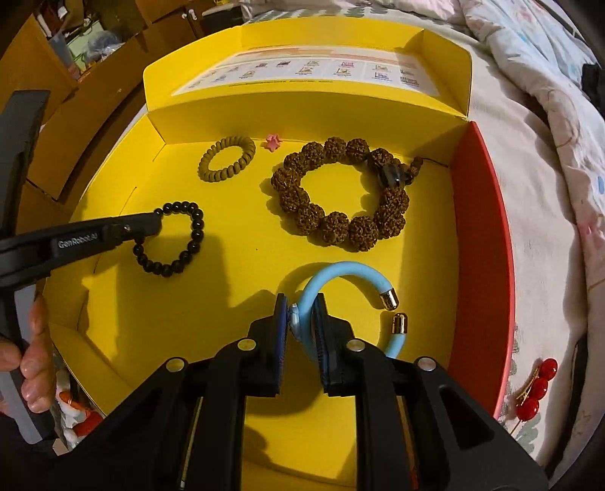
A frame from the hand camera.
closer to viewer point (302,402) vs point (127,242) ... point (302,402)
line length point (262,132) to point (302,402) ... 21.4 cm
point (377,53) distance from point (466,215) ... 25.3 cm
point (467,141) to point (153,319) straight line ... 26.9 cm
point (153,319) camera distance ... 14.4 cm
